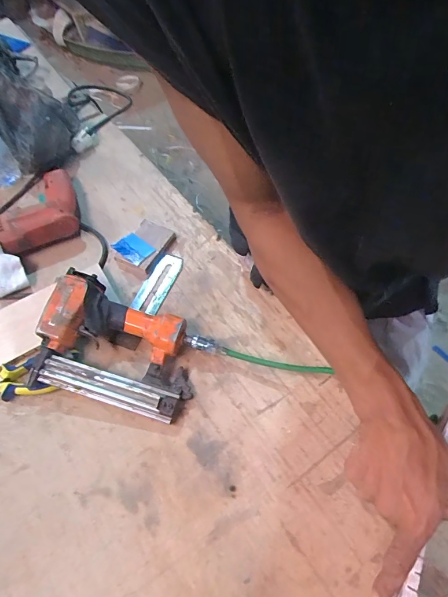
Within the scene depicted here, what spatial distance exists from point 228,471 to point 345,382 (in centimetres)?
19.5

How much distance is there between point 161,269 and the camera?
2.019 ft

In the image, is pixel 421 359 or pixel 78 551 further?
pixel 421 359

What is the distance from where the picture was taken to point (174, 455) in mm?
468

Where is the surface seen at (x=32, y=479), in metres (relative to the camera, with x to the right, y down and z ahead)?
(-0.237, 0.225, 0.458)

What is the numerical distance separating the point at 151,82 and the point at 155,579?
8.545 ft

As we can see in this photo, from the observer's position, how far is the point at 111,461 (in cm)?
46.7

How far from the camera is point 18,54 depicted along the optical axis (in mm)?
882

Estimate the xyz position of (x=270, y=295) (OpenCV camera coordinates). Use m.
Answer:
(0.074, -0.005, 0.584)

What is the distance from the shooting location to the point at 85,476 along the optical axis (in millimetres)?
460

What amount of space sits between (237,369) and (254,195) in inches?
10.42

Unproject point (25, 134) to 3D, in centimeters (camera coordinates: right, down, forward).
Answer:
(-35.6, -29.5, 66.2)

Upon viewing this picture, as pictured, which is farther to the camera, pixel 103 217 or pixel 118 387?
pixel 103 217

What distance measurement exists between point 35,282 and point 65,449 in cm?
27.6

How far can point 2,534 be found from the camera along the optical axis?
43.2 cm

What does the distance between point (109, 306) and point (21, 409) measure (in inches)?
7.09

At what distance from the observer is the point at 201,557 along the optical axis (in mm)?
410

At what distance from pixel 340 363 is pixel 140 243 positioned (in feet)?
1.311

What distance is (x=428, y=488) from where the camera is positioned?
31.6 centimetres

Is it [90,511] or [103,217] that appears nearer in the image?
[90,511]

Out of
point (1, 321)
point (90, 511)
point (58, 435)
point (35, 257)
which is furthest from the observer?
point (35, 257)

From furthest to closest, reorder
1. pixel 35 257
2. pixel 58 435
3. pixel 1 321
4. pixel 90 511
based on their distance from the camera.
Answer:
pixel 35 257 > pixel 1 321 > pixel 58 435 > pixel 90 511

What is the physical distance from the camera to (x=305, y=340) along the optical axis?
1.789 feet
